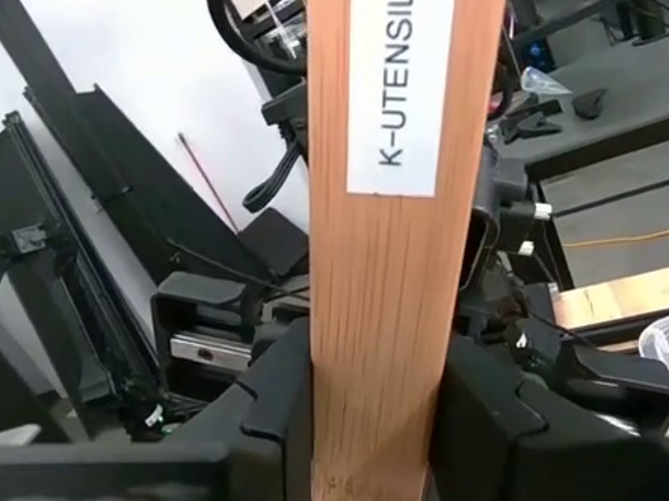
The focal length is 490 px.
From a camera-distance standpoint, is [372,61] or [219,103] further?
[219,103]

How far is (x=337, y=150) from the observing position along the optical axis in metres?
0.07

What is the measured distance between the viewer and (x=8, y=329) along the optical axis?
2.91 meters

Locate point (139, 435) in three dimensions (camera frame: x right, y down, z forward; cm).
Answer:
(-33.1, 31.4, 81.7)

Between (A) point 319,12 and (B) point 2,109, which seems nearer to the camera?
(A) point 319,12

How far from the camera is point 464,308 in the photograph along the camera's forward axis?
0.18m

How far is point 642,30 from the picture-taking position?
3.742ft

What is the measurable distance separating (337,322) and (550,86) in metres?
1.14

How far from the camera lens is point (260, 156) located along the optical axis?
359.1cm

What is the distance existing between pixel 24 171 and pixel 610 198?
3223 millimetres

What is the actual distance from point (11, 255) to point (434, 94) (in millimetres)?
785

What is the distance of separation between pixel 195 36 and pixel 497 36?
11.960 ft

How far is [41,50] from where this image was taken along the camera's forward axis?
537 millimetres

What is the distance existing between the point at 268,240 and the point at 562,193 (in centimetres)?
206.0

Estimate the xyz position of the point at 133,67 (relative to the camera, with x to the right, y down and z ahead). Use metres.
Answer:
(-1.352, -1.237, 3.247)

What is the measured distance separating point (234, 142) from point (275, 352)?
3614 millimetres

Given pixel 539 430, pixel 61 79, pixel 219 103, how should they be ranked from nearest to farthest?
pixel 539 430
pixel 61 79
pixel 219 103

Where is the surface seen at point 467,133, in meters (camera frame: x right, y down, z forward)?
(0.018, -0.016, 0.066)

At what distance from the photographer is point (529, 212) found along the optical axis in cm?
17.2

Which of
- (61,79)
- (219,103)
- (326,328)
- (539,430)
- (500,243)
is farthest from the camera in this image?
(219,103)

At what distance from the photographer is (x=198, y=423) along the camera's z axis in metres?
0.06

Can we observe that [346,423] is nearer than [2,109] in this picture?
Yes

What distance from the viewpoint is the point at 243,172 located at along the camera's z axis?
3623 millimetres
